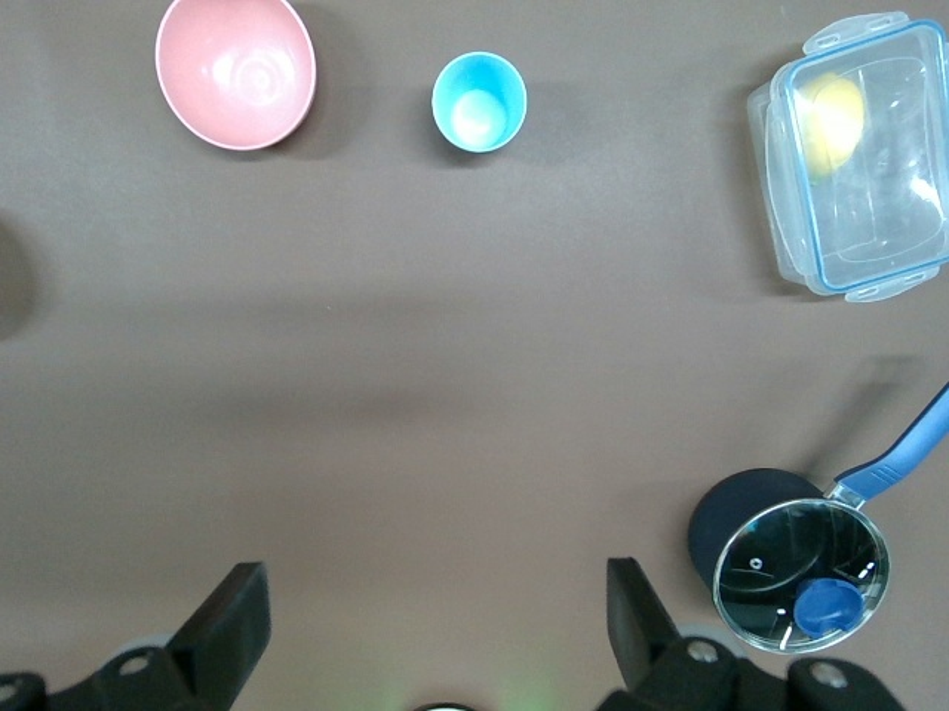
- Let's figure out how wide the blue bowl at 479,95 is. In cm, please. Reply in plain English.
- It measures about 8.1 centimetres.
